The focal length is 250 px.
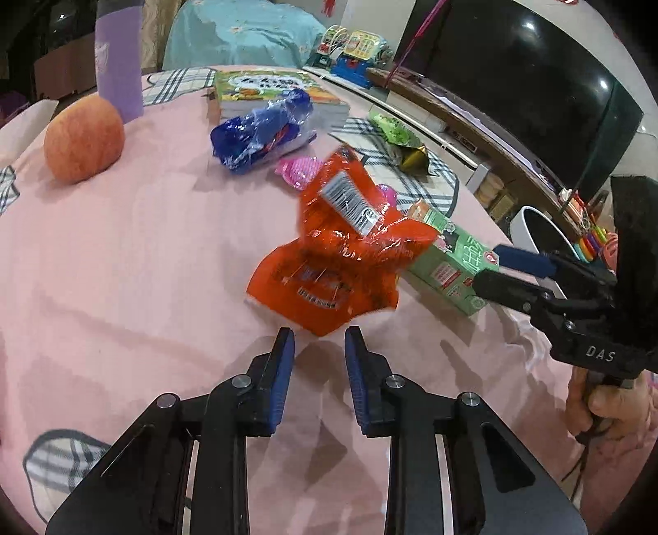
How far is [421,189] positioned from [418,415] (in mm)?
240

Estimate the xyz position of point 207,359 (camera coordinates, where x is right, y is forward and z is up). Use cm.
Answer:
(-5.4, 11.2, -4.4)

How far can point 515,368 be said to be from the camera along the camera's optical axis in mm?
145

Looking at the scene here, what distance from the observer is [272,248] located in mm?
159

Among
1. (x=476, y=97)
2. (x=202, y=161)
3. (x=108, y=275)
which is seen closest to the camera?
(x=108, y=275)

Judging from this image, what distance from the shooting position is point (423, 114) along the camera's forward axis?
0.935 meters

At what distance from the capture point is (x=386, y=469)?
97 millimetres

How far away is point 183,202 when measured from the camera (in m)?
0.164

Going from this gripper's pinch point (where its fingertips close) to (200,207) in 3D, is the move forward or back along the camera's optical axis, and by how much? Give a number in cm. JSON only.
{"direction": "forward", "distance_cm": 3.4}

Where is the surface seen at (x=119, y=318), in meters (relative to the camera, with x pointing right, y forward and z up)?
(-0.110, 0.108, -0.027)

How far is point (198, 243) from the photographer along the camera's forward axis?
148 mm

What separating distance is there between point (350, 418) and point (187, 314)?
0.328 ft

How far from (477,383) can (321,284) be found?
128 mm

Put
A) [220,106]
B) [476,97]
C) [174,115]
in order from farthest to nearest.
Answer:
1. [476,97]
2. [174,115]
3. [220,106]

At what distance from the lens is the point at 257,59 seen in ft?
3.388

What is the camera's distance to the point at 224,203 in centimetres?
17.2

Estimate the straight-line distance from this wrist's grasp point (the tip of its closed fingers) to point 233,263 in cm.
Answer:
6.4

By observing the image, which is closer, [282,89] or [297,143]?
[297,143]

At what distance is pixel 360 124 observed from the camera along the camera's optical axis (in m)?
0.306

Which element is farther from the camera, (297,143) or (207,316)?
(297,143)

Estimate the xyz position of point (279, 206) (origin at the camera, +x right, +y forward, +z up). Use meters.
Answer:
(-0.027, 0.181, 0.047)

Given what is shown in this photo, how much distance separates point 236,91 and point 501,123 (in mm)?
1216

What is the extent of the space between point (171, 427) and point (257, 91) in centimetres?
33.0

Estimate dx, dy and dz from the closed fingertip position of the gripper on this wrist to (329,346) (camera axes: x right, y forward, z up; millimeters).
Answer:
(7, 1, -6)

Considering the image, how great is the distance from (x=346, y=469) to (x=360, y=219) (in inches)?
4.67

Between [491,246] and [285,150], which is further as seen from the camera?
[491,246]

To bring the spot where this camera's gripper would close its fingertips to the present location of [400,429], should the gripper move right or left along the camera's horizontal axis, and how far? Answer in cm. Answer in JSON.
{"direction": "right", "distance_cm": 2.2}
